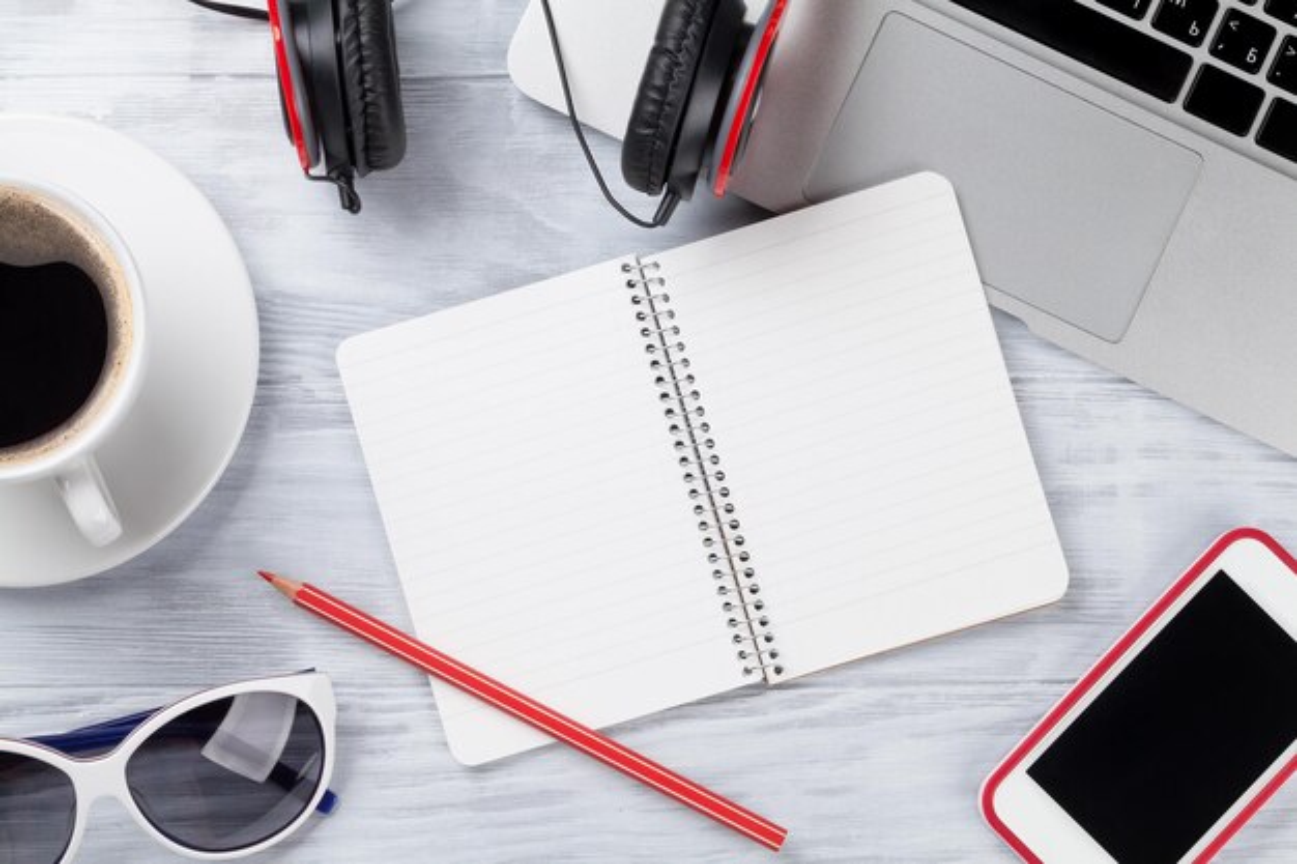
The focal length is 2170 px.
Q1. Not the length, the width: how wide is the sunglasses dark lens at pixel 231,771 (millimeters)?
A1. 58mm

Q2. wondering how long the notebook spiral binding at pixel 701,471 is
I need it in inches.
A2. 5.2in

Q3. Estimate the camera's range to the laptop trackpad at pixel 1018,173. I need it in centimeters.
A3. 64.7cm

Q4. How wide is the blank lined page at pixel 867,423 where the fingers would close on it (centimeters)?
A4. 8.9cm

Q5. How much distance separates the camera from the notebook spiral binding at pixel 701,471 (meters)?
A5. 0.654m

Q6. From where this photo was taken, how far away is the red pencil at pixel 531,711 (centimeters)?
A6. 64.6cm

